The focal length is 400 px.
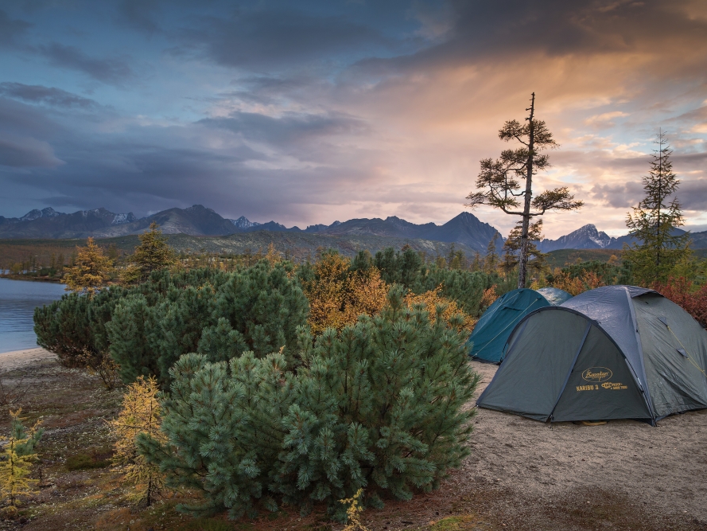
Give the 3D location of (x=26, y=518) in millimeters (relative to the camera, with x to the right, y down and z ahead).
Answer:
(-4670, 3623, 5815)

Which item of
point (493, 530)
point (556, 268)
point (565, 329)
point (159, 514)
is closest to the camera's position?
point (493, 530)

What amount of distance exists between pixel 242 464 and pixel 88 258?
1949 inches

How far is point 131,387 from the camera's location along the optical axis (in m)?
8.95

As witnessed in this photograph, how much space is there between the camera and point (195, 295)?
1042 cm

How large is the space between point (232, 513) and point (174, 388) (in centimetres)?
163

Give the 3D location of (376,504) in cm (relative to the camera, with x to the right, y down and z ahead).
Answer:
(29, 299, 496)

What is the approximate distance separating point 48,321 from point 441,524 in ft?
63.4

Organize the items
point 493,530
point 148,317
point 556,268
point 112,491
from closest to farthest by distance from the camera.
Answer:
1. point 493,530
2. point 112,491
3. point 148,317
4. point 556,268

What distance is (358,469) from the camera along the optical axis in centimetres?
466

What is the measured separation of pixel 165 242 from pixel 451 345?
42493 millimetres

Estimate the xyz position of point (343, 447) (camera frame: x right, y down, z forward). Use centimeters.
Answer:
(-11, 224, 488)

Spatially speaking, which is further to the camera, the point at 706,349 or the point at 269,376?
the point at 706,349

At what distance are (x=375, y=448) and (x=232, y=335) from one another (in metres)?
4.67

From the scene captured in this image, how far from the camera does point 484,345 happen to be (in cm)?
1524

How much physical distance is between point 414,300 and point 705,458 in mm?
10302

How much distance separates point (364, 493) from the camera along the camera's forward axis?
512cm

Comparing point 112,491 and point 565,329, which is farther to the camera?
point 565,329

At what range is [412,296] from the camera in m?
17.4

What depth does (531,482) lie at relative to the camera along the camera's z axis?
579 centimetres

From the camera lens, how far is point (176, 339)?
9.96 metres

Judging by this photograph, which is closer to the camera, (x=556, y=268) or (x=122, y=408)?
(x=122, y=408)

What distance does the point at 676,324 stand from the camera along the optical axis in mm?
9234
